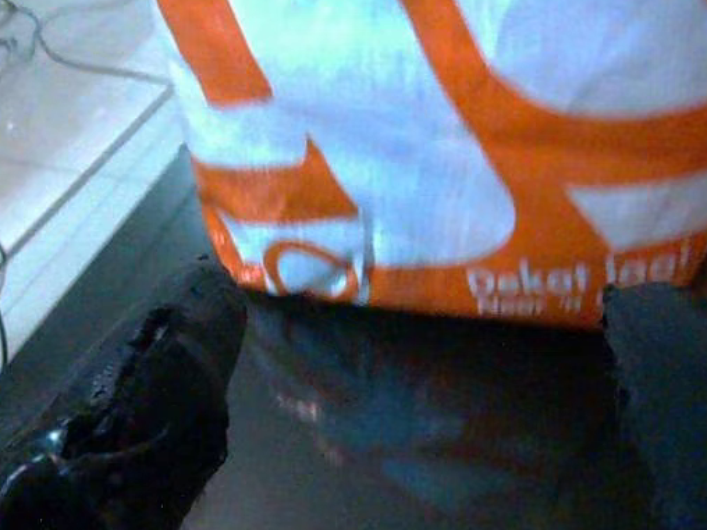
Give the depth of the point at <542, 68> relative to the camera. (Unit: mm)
185 millimetres
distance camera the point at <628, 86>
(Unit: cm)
18.1 centimetres
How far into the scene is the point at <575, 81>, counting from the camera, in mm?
185 millimetres
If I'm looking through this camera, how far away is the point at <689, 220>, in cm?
22.3 centimetres
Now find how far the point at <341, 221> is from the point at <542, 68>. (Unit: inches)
4.7 inches
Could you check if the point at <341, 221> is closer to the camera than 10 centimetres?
no
